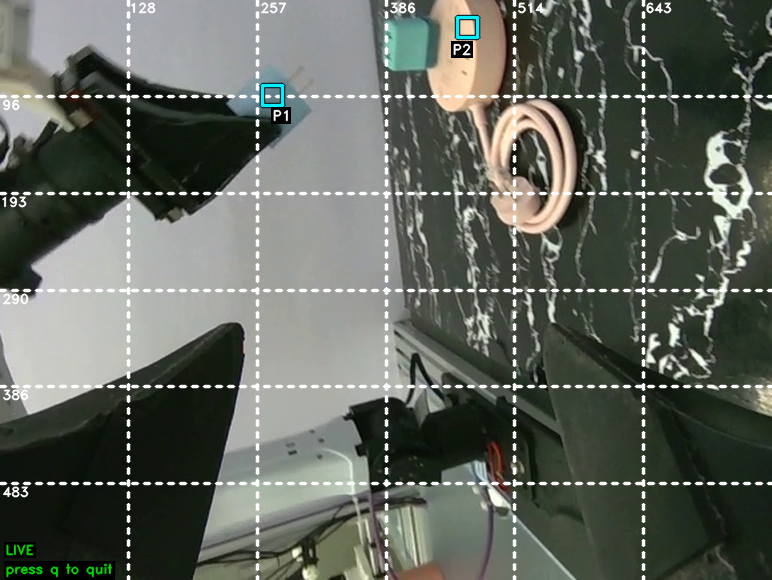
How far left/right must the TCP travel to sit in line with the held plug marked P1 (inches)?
3.4 inches left.
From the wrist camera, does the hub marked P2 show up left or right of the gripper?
Right.
